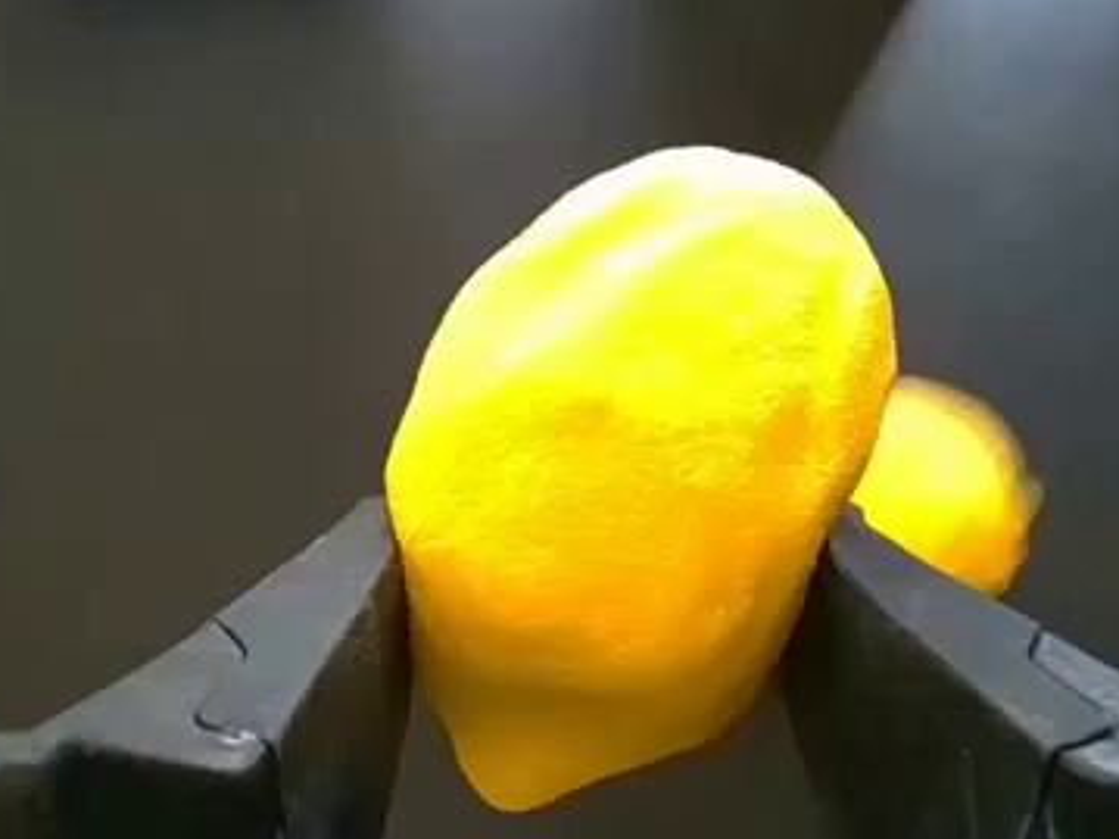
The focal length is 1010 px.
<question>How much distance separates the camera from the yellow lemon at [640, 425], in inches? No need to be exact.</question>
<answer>Approximately 3 inches.</answer>
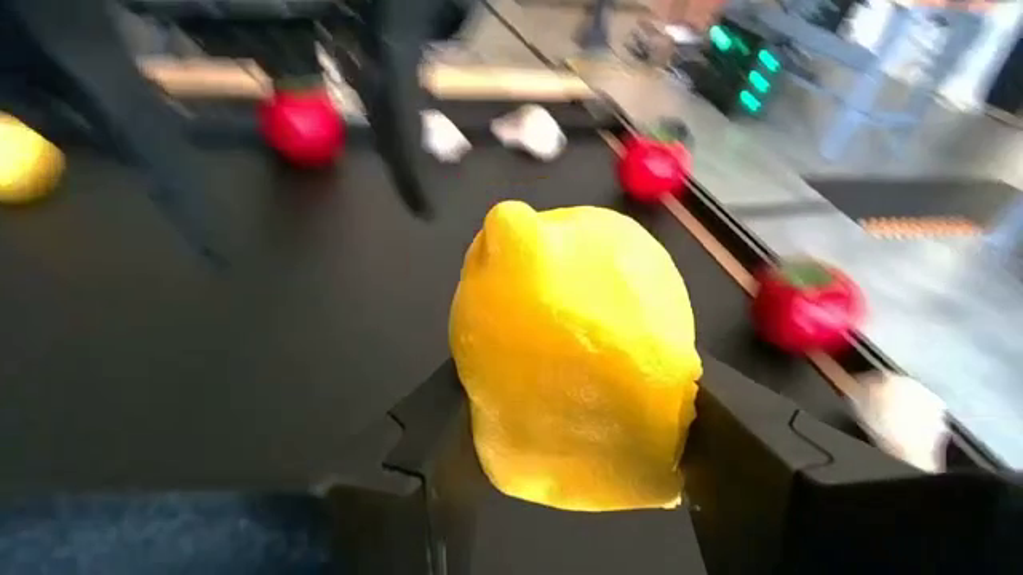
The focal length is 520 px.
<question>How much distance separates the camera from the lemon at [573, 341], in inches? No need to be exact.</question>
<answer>Approximately 3 inches.</answer>
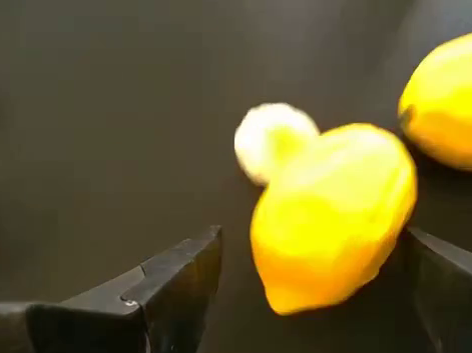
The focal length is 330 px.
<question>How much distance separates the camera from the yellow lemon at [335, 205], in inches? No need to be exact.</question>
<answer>Approximately 4 inches.</answer>
